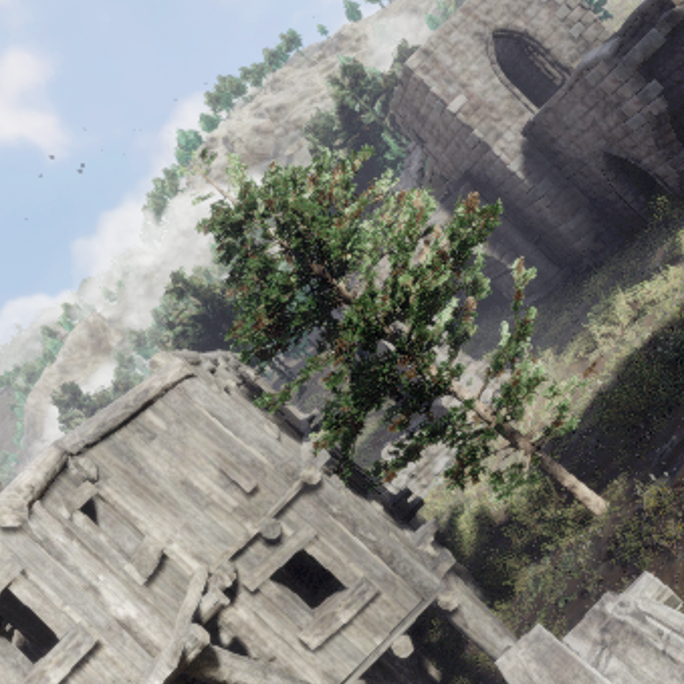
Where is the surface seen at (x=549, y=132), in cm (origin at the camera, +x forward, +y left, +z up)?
(2185, -677, 684)

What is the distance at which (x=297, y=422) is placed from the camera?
16265 mm

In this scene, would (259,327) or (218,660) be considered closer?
(218,660)

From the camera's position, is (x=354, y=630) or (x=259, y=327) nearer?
(x=354, y=630)

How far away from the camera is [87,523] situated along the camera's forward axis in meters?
8.34

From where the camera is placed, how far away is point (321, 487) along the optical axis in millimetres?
9988

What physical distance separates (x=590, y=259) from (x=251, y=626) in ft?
62.9

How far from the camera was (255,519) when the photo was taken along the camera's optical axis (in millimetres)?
9902

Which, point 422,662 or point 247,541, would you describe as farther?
point 422,662

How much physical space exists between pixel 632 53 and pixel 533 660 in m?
17.5

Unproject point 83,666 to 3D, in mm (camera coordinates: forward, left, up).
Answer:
(7461, 3112, -3908)

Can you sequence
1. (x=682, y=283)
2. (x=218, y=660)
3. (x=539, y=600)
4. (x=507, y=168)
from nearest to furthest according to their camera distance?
(x=218, y=660), (x=539, y=600), (x=682, y=283), (x=507, y=168)

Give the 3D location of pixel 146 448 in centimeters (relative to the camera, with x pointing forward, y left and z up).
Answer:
(992, 309, -169)

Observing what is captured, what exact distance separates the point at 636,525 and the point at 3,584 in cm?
995

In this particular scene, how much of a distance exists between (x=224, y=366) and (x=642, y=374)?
9.20m

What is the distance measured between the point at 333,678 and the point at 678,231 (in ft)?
51.2

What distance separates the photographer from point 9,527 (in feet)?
24.8

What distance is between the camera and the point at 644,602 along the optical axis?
163 inches

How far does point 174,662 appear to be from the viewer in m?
6.84

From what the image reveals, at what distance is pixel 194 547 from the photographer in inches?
386

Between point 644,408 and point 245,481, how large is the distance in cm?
895

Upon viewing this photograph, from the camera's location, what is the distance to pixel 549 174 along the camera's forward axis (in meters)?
23.2

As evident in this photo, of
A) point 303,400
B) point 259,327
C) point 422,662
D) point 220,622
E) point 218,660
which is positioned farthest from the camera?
point 303,400
